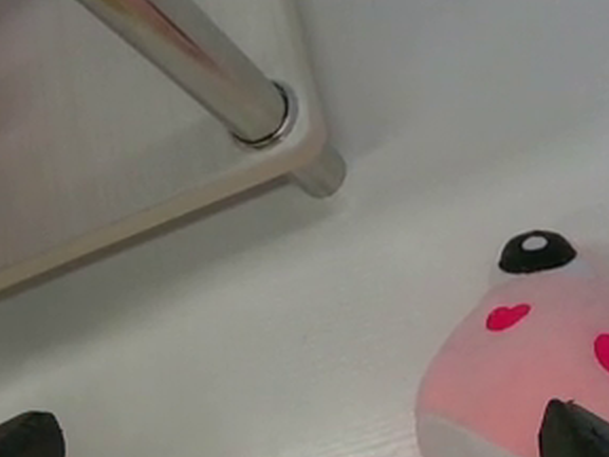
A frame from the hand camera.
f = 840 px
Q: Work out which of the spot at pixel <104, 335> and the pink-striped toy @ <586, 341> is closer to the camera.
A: pink-striped toy @ <586, 341>
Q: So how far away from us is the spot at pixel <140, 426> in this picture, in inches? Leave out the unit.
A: 15.6
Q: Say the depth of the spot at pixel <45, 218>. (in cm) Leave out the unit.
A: 37.3
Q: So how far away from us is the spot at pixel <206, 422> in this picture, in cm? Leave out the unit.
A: 38.4
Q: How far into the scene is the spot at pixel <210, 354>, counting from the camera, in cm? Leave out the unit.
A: 39.4
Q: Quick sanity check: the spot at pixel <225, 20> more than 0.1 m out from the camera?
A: yes
